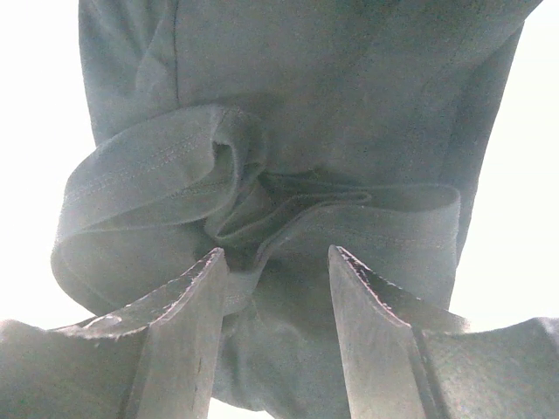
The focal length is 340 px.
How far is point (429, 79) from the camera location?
144 millimetres

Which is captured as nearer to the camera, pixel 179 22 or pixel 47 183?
pixel 179 22

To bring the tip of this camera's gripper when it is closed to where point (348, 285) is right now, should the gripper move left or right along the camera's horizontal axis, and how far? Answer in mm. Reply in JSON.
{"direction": "right", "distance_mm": 22}

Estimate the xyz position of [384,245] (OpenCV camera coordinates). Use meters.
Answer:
(0.048, 0.016, 0.157)

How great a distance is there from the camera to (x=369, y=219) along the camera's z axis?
0.154 m

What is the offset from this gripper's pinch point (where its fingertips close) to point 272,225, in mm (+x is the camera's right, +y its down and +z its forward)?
(-4, -10, 21)

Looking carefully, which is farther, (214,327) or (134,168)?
(134,168)

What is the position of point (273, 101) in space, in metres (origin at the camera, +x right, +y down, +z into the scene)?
(-0.005, -0.056, 0.171)

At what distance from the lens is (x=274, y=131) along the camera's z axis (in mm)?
173

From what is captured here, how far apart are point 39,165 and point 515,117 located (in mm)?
353

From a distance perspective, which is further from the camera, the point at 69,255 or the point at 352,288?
the point at 69,255

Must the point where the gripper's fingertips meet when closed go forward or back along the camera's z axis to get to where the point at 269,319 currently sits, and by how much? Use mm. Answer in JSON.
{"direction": "forward", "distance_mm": 31}

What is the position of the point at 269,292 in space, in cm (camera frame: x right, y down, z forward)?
(-0.7, 4.4, 18.1)

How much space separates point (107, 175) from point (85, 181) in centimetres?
1.2

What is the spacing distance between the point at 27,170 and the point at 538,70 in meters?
0.380

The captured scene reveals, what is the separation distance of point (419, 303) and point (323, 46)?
0.123 metres

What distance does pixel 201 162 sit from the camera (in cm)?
15.5

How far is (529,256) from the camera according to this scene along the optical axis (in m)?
0.180

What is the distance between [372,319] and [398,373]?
0.048ft

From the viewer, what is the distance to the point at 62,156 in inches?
10.94

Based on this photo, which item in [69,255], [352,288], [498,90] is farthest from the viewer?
[69,255]

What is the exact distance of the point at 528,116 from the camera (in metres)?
0.163

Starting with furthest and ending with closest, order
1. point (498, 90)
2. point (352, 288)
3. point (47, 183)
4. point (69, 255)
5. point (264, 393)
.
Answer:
1. point (47, 183)
2. point (264, 393)
3. point (69, 255)
4. point (498, 90)
5. point (352, 288)

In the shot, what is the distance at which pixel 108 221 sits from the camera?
0.161 m

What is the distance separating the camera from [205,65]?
0.177 m

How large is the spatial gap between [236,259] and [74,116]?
7.61 inches

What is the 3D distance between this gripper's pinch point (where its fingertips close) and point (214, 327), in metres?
0.048
